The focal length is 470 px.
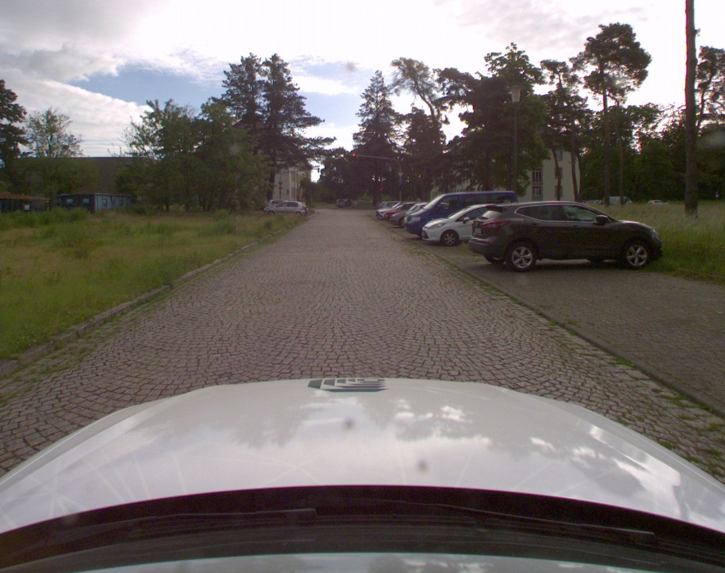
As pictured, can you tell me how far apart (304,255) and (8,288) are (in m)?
7.09

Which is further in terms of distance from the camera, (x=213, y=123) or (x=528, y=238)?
(x=213, y=123)

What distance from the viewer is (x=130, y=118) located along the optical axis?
3905 centimetres

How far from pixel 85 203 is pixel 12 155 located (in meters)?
41.9

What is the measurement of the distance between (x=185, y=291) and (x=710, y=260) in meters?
10.4

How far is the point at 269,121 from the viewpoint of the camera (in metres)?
55.2

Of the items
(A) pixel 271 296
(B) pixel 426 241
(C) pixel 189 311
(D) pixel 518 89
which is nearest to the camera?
(C) pixel 189 311

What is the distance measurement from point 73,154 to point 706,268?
74.7m

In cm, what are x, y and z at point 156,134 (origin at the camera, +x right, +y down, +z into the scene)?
(-1736, -1244, 3712)

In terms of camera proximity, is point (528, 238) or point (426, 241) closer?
point (528, 238)

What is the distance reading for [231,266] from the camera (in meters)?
11.6

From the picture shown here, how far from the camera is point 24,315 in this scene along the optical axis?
5.65 meters

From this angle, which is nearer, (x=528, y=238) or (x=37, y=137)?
(x=528, y=238)

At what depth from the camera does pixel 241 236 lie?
1805 centimetres

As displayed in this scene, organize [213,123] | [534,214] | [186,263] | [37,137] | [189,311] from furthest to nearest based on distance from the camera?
[37,137] → [213,123] → [534,214] → [186,263] → [189,311]

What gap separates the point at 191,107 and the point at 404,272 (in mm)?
36005

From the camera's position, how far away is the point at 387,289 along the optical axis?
8368 millimetres

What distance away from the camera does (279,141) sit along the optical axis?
57.2 metres

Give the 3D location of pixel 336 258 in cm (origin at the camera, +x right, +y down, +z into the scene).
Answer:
(-70, -75, 1246)

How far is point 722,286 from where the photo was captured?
29.5ft

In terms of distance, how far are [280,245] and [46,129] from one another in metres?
66.9

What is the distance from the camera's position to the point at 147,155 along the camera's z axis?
39.3m

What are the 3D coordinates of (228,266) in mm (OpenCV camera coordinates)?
(-3349, -501, 11635)
